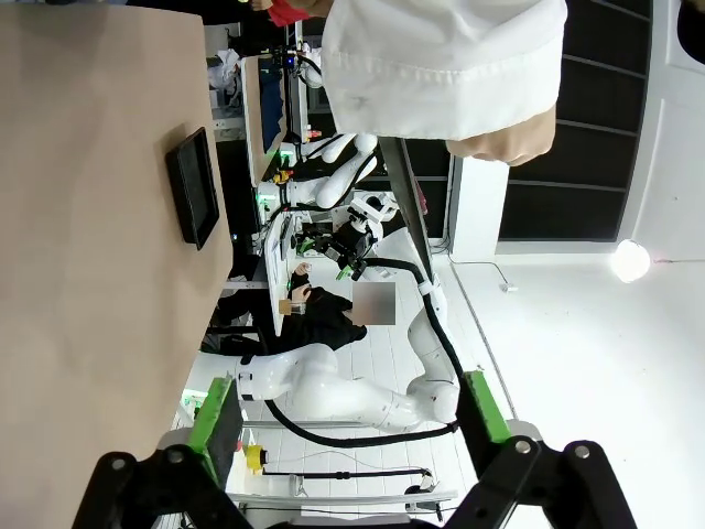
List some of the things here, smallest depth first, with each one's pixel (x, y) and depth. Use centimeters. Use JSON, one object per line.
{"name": "black rectangular tray", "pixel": [190, 170], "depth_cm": 64.4}
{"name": "white cloth", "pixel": [223, 76], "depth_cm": 172.2}
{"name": "round white lamp", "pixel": [630, 261], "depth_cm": 255.8}

